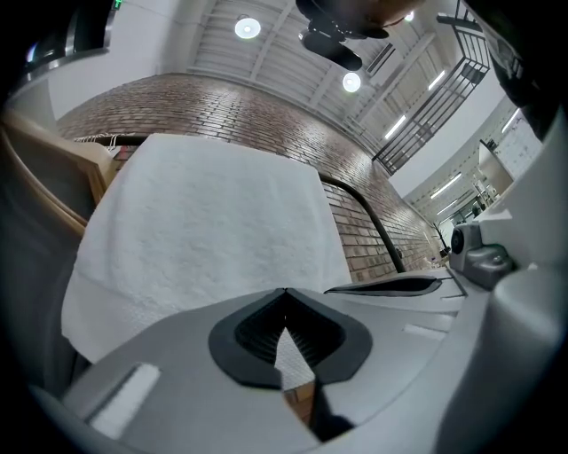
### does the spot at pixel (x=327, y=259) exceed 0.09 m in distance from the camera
yes

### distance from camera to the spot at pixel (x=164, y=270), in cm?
roughly 10.4 cm

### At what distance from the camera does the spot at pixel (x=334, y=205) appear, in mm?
roughly 734 mm

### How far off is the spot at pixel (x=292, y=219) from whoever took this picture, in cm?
roughly 22.0 cm

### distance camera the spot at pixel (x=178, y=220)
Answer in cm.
roughly 13.5 cm

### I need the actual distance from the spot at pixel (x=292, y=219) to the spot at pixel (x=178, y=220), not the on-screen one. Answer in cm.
roughly 16.2 cm

